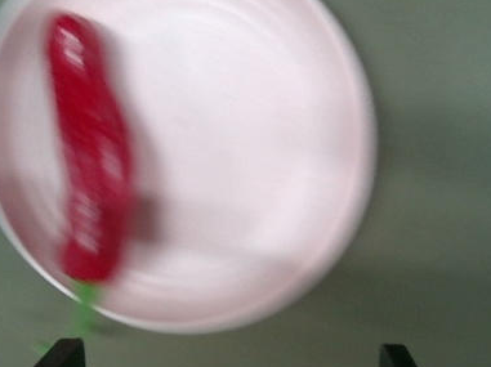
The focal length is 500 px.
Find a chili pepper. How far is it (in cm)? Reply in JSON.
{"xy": [89, 166], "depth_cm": 24.9}
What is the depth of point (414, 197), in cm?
26.5
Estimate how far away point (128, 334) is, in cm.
29.5
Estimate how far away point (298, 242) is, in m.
0.26
